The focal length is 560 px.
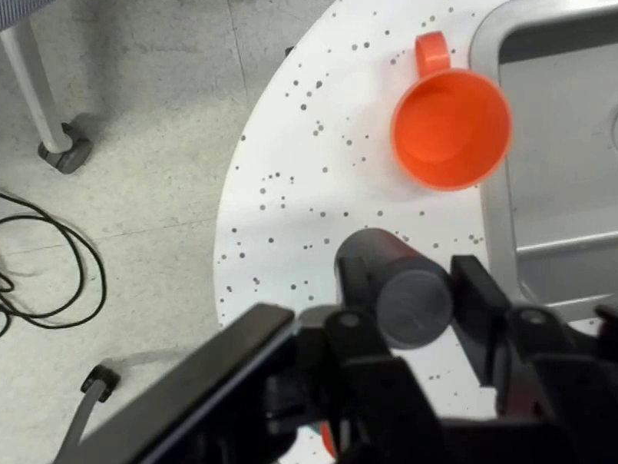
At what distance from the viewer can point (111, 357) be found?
0.968 meters

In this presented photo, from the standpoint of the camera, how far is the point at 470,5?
0.934ft

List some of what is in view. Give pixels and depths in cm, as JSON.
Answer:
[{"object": "bench", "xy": [304, 207], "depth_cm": 31.3}]

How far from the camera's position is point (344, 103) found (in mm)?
299

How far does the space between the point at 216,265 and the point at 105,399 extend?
2.479 feet

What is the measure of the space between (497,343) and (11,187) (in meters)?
0.923

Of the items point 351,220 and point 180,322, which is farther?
point 180,322

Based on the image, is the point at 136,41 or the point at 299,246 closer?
the point at 299,246

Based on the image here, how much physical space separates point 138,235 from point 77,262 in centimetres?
11.3

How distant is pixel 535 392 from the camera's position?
9.6 cm

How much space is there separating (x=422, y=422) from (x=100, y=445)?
4.9 cm

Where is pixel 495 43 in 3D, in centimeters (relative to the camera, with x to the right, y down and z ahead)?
(9.5, -9.6, 28.5)

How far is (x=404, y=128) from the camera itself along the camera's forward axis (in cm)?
29.9

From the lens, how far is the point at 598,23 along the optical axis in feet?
1.094

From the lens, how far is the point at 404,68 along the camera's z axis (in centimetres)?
29.3

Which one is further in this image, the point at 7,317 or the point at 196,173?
the point at 7,317

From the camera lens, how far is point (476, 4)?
0.284m

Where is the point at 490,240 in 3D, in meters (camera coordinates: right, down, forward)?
(0.101, 0.004, 0.313)
